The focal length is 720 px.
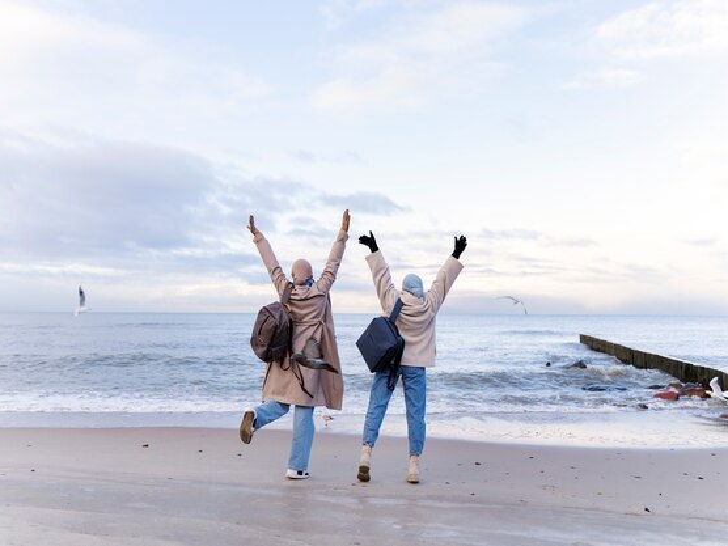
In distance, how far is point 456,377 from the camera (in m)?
19.7

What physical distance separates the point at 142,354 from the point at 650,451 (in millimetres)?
23391

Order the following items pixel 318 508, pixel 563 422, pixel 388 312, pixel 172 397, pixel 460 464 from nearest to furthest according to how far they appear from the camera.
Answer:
pixel 318 508 < pixel 388 312 < pixel 460 464 < pixel 563 422 < pixel 172 397

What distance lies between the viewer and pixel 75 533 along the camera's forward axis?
13.3 ft

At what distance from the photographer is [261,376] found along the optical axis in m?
20.7

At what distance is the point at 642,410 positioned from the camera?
13.3 metres

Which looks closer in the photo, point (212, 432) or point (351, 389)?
point (212, 432)

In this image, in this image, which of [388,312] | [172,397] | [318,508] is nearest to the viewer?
[318,508]

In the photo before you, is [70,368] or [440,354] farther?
[440,354]

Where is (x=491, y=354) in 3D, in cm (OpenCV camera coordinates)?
(606, 386, 3411)

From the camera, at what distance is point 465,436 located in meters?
9.51

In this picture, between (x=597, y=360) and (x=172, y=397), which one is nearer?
(x=172, y=397)

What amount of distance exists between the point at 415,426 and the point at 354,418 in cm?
540

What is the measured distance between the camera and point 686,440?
9.55 meters

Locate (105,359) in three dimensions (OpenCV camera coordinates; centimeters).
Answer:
(-909, 304, 2528)

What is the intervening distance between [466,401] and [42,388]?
33.6ft

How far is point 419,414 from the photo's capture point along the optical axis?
6.18 metres

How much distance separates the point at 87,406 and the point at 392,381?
9159mm

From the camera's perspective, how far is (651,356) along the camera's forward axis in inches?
1002

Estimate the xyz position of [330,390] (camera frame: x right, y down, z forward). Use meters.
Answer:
(-0.29, 1.01, 6.15)

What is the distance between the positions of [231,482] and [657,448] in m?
5.42

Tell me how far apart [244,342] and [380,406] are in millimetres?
37024

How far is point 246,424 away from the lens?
5.95 m
